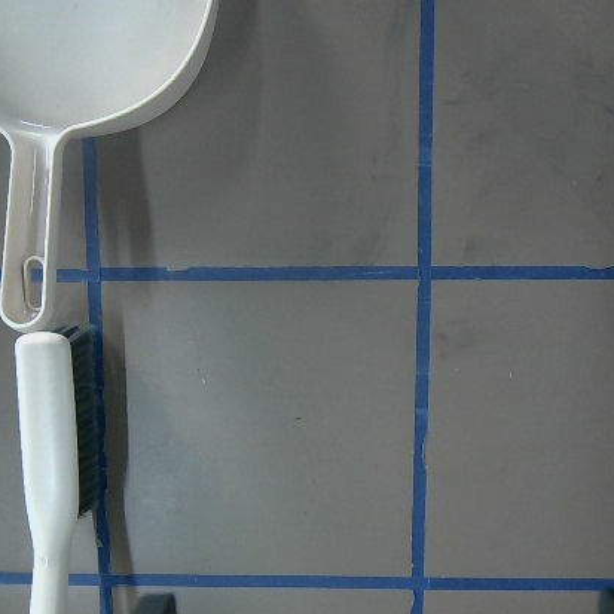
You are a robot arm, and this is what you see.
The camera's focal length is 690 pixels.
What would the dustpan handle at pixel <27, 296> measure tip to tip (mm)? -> The span of the dustpan handle at pixel <27, 296> along its longest direction is 131mm.
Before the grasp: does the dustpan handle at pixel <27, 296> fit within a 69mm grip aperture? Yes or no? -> Yes.
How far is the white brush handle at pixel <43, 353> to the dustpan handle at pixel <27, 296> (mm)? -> Going straight from the white brush handle at pixel <43, 353> to the dustpan handle at pixel <27, 296> covers 45mm.
